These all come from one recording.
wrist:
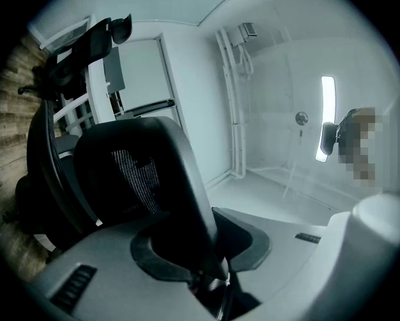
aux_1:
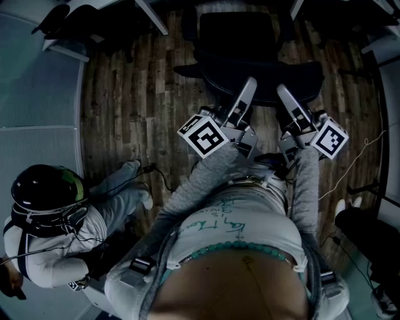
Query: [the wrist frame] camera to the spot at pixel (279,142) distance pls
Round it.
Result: 1.4 m
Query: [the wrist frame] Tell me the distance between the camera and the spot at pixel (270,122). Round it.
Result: 1.2 m
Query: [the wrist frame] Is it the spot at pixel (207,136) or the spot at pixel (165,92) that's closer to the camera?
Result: the spot at pixel (165,92)
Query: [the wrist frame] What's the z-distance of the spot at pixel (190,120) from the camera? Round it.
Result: 1.2 m
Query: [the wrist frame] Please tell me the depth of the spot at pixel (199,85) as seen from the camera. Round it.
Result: 1.0 m
